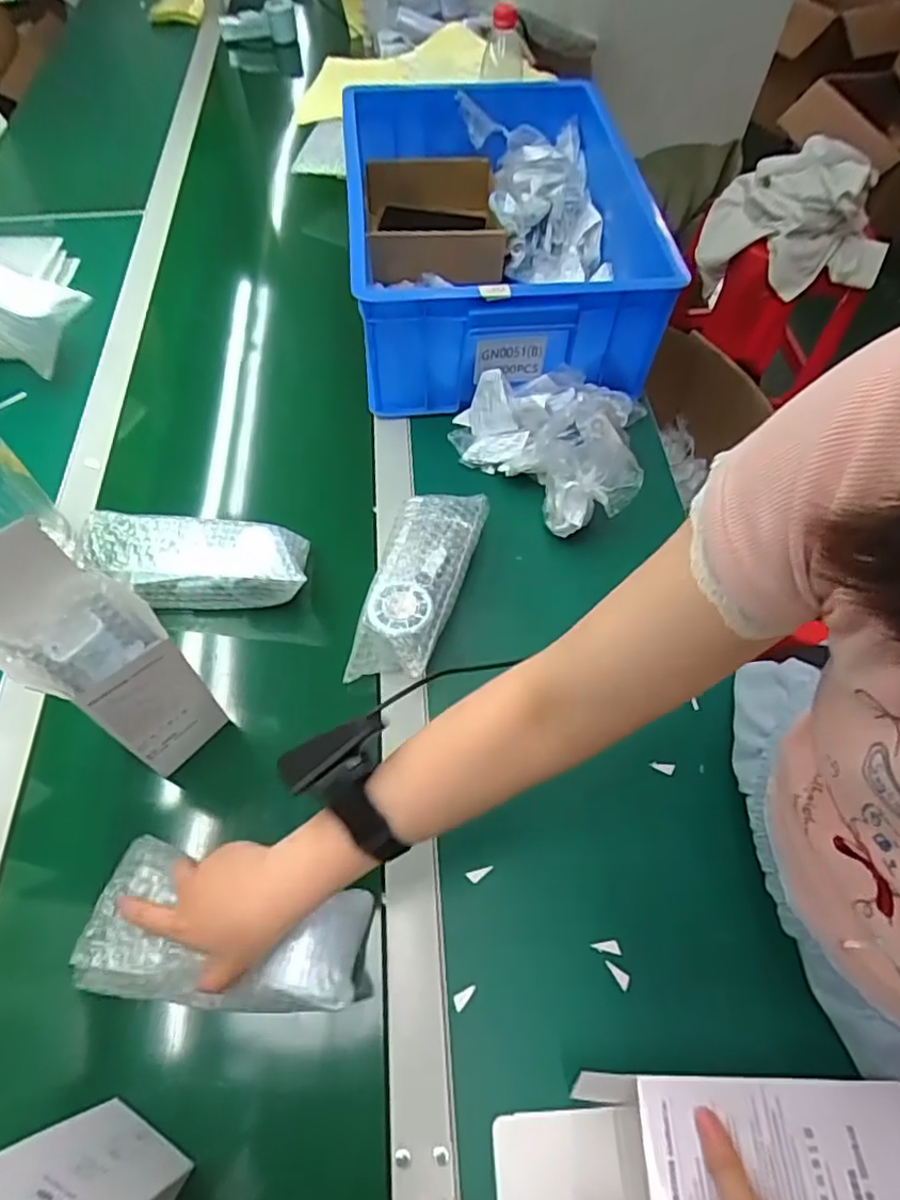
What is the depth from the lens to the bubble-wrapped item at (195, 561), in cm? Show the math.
Edges: (84, 550), (307, 564)
Physical size across the view ≈ 21.7 cm
Size in the image = √((307 − 84)² + (564 − 550)²) = 223 px
Focal length ≈ 630 px
Depth = focal length × physical size ÷ size in the image = 630 × 21.7 ÷ 223 = 61.3 cm
